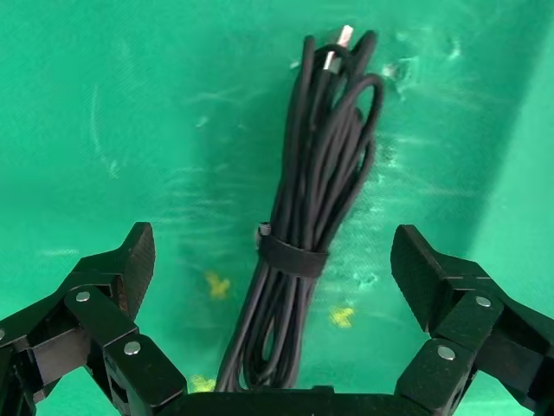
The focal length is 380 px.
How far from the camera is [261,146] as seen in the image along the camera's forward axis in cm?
17.6

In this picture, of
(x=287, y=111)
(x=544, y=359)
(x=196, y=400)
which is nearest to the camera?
(x=196, y=400)

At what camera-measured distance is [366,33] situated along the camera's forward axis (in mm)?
157

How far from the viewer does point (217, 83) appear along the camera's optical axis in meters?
0.170

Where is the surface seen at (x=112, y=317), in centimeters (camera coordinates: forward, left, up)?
(9.3, 4.2, -2.8)

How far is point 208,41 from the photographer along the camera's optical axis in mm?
166

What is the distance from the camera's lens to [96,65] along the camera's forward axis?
16.9 centimetres

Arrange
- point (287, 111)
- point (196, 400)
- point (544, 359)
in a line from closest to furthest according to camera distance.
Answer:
point (196, 400) → point (544, 359) → point (287, 111)

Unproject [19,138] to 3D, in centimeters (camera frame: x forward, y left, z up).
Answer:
(17.6, 12.7, 3.4)

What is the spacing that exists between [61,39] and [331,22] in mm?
122

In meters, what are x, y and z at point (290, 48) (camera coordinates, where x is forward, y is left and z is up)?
(0.167, -0.006, 0.070)

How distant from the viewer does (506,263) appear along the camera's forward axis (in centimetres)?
18.6

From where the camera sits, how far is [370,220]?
18.4 centimetres

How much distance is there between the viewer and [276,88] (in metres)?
0.171

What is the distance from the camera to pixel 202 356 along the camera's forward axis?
0.664ft

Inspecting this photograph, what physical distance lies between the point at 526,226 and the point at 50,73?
0.234 meters

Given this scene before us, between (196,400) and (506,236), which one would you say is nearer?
(196,400)

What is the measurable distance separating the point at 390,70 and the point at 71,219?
0.169m

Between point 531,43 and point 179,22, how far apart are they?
15.0cm

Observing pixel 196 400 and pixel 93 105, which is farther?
pixel 93 105

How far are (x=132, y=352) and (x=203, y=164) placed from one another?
0.110m

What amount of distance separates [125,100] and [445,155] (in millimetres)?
150
